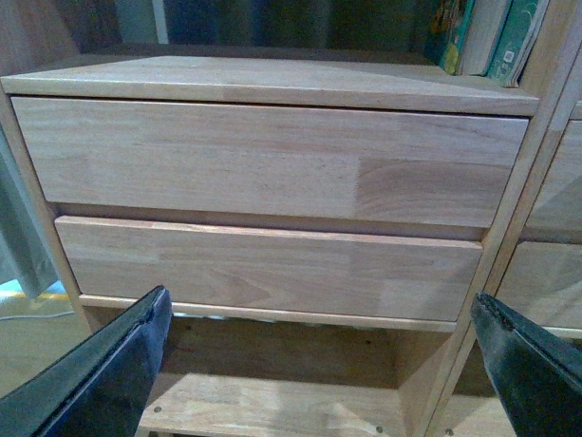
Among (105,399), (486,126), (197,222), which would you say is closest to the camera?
(105,399)

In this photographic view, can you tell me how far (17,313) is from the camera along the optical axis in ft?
3.756

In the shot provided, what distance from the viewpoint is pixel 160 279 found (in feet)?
1.754

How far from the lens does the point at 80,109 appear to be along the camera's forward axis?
413 mm

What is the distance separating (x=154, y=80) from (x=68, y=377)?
15.55 inches

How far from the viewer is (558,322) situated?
20.69 inches

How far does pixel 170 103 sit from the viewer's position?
0.400 m

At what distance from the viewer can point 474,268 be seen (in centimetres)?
48.1

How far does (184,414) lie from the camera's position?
771mm

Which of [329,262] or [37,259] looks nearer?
[329,262]

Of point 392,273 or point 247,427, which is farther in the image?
point 247,427

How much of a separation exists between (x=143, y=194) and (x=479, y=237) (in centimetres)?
42.0

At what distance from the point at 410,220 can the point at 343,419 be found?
522 millimetres

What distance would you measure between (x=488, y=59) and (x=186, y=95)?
35.3 centimetres

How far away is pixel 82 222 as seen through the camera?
0.496 metres

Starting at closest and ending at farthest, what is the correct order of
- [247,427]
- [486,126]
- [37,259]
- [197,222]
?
[486,126] < [197,222] < [247,427] < [37,259]

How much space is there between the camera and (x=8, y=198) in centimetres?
102.5

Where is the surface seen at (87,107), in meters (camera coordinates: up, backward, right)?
(0.121, -0.411, -0.222)

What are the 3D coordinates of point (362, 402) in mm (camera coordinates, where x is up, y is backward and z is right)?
(-395, -806, 153)

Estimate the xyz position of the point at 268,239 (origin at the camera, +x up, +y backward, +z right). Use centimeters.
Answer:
(-2.7, -48.0, -2.9)

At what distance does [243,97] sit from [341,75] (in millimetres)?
129

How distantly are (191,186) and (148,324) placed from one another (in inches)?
14.99

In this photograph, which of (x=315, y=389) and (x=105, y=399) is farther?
(x=315, y=389)
